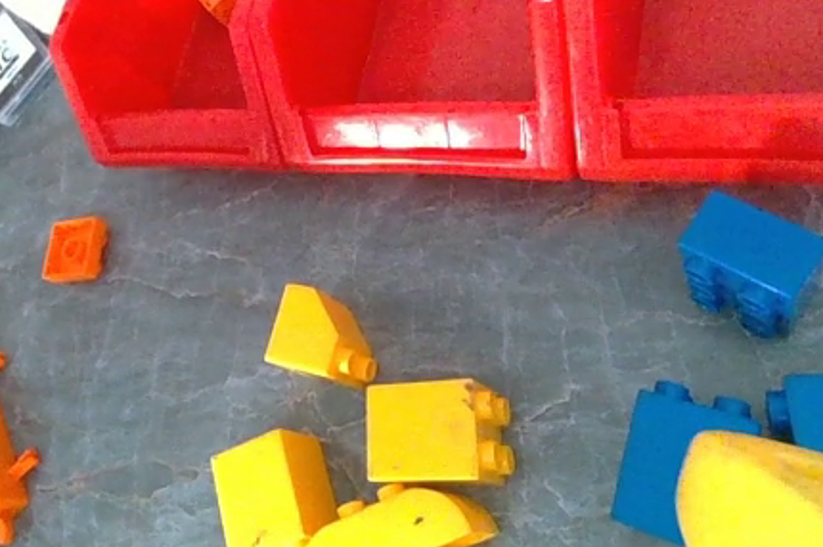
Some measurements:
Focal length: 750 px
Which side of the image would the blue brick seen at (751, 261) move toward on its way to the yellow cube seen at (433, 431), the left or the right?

left

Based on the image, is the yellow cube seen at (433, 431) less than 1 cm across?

No.

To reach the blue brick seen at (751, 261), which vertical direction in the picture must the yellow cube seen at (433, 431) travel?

up

